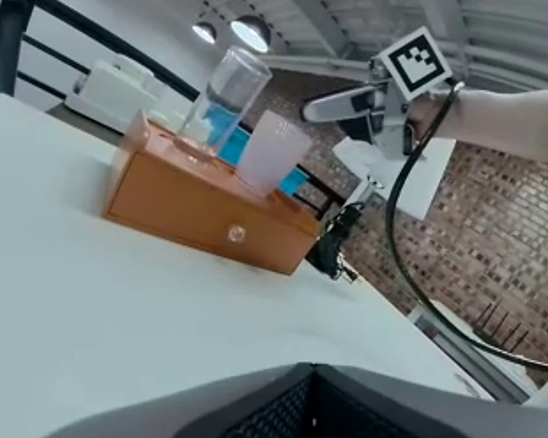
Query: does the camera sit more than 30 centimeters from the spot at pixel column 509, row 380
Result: yes
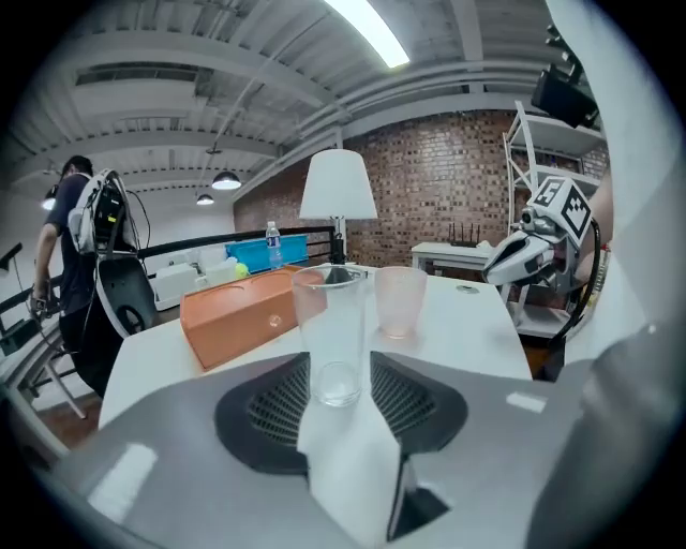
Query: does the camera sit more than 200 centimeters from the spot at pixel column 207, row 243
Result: no
